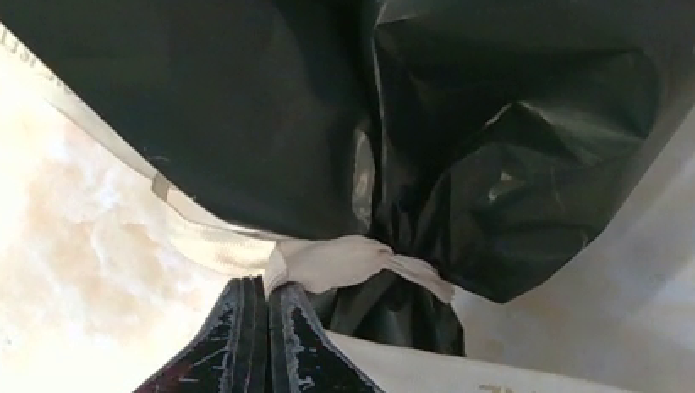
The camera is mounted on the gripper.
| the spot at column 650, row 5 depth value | 17.9 cm |
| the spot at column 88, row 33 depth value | 15.5 cm |
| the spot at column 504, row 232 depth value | 19.6 cm |
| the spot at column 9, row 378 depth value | 35.9 cm |
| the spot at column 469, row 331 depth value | 26.2 cm |
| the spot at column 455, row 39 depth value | 17.6 cm |
